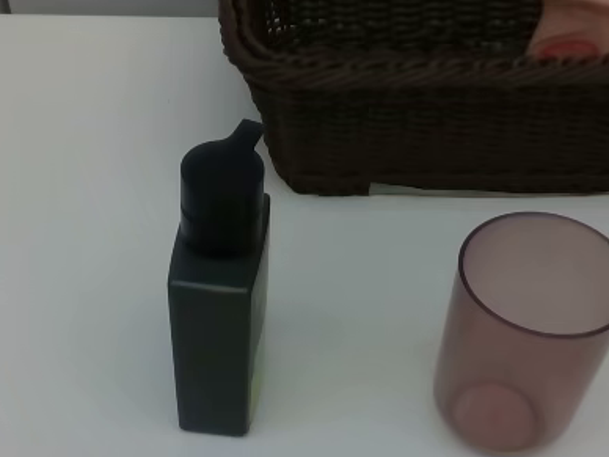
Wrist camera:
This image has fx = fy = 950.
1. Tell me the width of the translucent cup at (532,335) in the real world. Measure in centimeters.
6.6 centimetres
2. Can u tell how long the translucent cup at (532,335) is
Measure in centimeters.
11.0 centimetres
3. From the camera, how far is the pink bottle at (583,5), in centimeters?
50.5 centimetres
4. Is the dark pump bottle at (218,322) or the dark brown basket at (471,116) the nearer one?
the dark pump bottle
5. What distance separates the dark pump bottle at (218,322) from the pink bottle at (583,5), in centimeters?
27.9 centimetres
